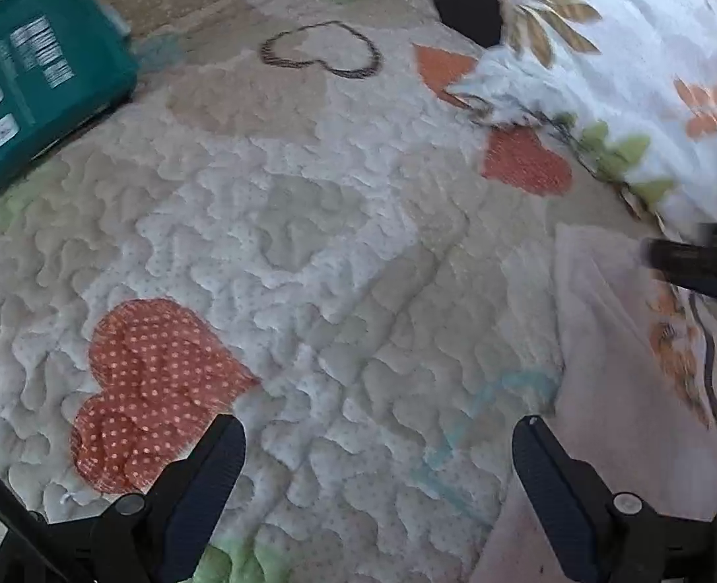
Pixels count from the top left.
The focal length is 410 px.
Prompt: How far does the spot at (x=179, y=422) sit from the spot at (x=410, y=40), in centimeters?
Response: around 38.1 cm

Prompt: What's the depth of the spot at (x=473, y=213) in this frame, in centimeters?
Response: around 24.3 cm

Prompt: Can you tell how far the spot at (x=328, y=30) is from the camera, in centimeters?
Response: around 32.3 cm

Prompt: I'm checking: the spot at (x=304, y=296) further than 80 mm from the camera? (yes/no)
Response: yes

